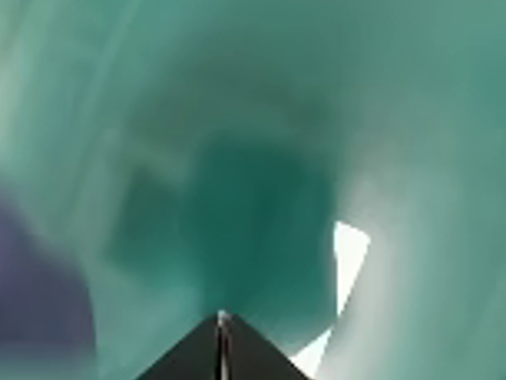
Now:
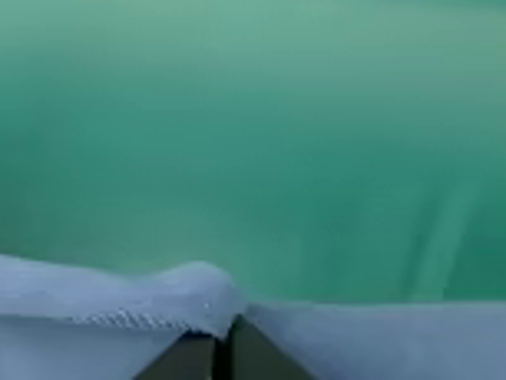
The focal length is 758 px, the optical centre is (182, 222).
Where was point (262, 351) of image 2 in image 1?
on the gripper
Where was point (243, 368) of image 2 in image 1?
on the gripper
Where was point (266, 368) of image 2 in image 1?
on the gripper
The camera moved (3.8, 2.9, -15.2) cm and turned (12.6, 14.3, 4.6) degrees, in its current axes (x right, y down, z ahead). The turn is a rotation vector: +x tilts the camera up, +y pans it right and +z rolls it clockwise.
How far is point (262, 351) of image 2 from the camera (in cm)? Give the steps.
In image 1: it moves with the camera, so can't triangulate
Depth ≈ 14.2 cm
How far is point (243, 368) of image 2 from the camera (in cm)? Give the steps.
In image 1: it moves with the camera, so can't triangulate
Depth ≈ 13.7 cm
